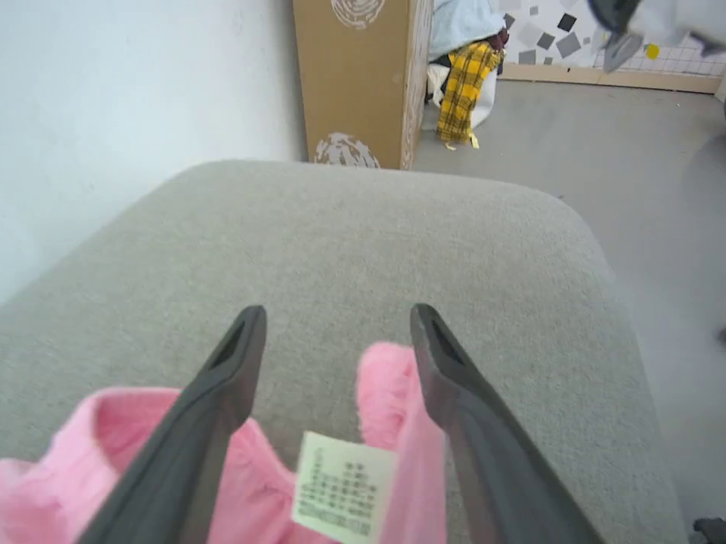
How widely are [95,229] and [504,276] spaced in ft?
1.653

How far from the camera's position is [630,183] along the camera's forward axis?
4.039 feet

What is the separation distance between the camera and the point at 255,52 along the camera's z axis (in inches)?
27.21

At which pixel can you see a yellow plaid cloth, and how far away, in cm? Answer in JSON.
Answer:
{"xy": [464, 91], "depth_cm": 135.0}

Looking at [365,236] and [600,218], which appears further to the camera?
[600,218]

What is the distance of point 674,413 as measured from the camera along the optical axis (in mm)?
657

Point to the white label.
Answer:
[342, 487]

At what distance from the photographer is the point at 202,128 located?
616 mm

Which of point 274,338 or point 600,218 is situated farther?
point 600,218

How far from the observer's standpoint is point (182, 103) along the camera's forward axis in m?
0.564

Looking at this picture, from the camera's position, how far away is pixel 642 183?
1217 millimetres

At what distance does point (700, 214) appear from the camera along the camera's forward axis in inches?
43.18

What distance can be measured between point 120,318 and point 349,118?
81.1 centimetres

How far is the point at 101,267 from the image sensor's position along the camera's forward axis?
326mm

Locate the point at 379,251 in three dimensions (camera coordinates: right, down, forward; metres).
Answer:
(0.014, -0.018, 0.325)

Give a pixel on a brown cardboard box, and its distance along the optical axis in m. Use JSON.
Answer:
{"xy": [361, 75], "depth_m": 0.872}

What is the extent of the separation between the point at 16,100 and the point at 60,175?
89mm

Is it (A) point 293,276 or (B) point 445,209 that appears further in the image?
(B) point 445,209

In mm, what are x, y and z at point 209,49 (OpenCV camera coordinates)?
(-250, -363, 583)

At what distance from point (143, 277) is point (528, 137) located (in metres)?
1.543
